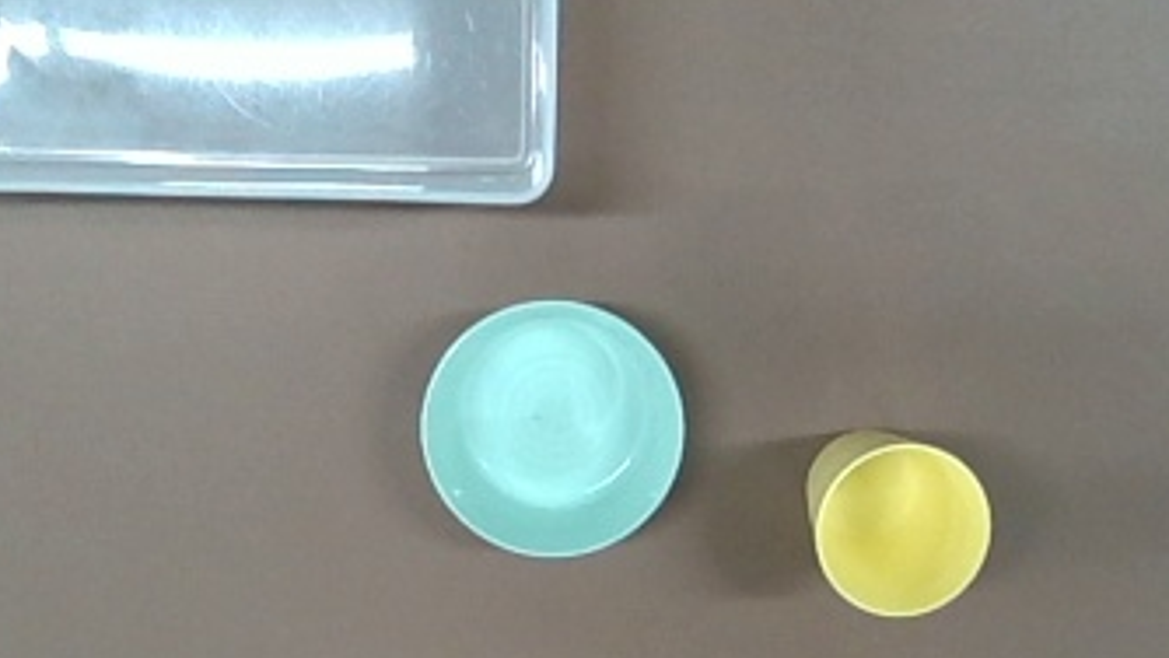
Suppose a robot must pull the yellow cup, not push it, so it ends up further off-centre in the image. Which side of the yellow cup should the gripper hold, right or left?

right

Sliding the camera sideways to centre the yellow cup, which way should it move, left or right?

right

